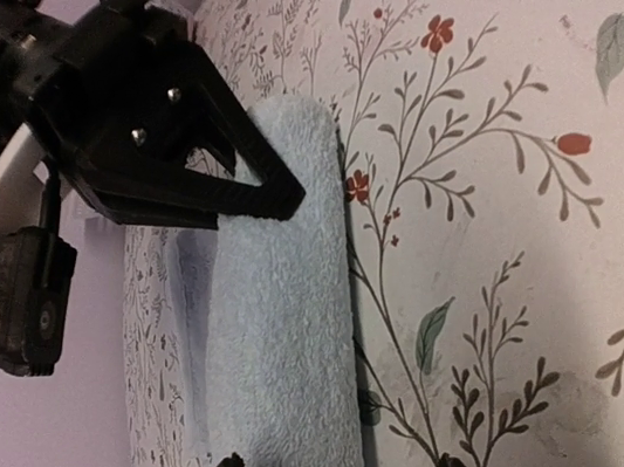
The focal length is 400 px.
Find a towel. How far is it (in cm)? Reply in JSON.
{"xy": [279, 356], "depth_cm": 12.4}
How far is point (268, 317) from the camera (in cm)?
12.7
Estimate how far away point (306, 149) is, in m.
0.158
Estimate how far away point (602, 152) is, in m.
0.089
